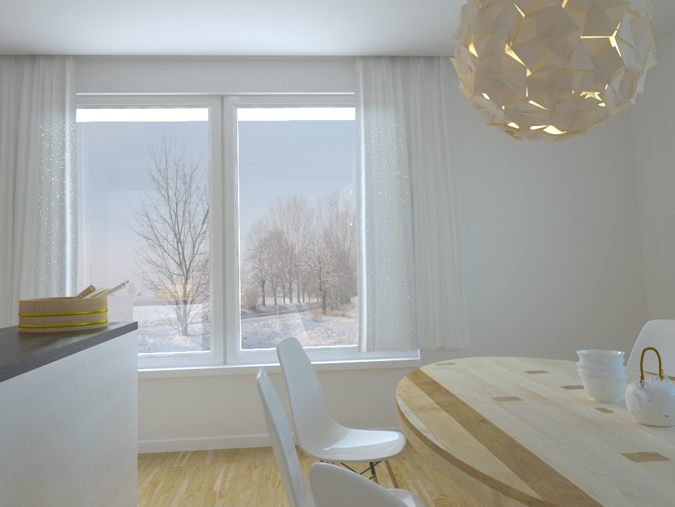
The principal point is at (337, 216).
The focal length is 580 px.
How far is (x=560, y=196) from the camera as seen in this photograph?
4.31 metres

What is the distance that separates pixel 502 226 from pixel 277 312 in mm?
1748

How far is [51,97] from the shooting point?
4.00m

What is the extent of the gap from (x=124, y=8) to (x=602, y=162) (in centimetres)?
345

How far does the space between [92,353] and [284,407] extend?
6.47ft

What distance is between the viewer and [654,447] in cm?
144

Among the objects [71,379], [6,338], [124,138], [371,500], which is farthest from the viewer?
[124,138]

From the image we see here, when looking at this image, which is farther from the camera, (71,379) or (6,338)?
(6,338)

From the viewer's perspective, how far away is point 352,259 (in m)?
4.23

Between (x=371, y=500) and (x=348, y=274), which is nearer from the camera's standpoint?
(x=371, y=500)

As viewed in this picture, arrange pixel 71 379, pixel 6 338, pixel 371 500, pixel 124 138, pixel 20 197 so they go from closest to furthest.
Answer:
pixel 371 500 → pixel 71 379 → pixel 6 338 → pixel 20 197 → pixel 124 138

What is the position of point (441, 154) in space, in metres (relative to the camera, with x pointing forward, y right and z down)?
(4.21, 0.75, -0.45)

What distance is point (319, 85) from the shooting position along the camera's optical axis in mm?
4237

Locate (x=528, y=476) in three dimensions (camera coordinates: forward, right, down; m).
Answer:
(1.27, 0.41, 0.56)

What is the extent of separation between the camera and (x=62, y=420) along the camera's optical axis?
198 cm

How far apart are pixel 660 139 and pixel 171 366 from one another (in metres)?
3.75

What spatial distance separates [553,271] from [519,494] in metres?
3.30

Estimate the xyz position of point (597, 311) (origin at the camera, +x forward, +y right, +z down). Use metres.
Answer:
(4.26, 1.90, 0.69)

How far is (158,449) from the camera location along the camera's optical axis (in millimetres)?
3904

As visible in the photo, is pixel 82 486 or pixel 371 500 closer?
pixel 371 500

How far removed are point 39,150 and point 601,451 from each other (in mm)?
3822

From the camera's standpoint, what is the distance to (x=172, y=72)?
4.15 m

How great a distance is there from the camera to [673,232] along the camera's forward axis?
156 inches
